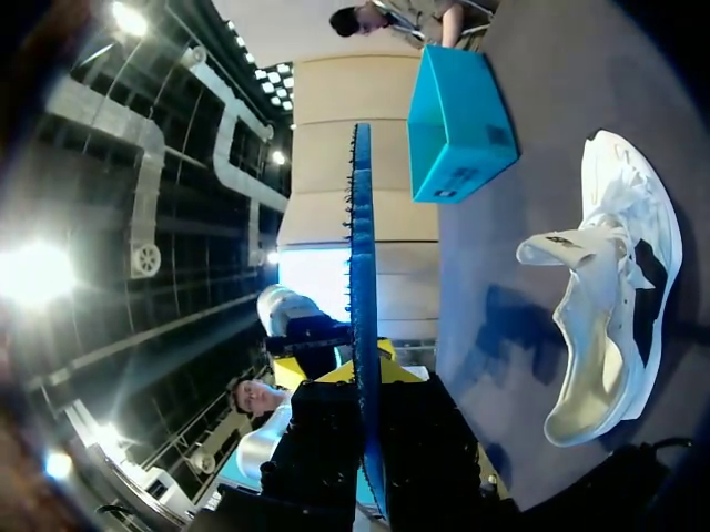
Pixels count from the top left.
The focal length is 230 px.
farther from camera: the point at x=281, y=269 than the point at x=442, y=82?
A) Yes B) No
A) Yes
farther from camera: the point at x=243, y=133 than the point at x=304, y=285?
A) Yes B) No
A) Yes
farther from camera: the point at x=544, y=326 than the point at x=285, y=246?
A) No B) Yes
A) No
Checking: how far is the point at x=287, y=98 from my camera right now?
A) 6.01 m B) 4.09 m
B) 4.09 m
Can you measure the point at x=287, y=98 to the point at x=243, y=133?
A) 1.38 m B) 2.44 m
A) 1.38 m
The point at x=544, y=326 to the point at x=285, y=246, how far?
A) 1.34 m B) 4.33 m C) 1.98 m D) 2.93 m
C) 1.98 m
